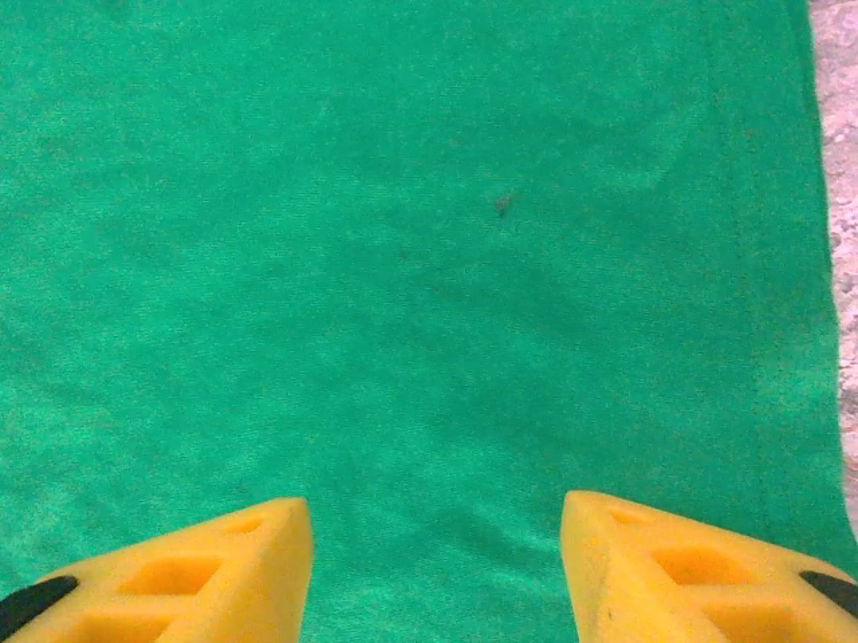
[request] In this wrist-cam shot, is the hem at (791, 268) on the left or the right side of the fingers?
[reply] right
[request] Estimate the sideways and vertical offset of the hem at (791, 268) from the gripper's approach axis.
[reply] 9.4 cm right, 2.6 cm up
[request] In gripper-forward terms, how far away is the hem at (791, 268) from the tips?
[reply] ~6.0 cm
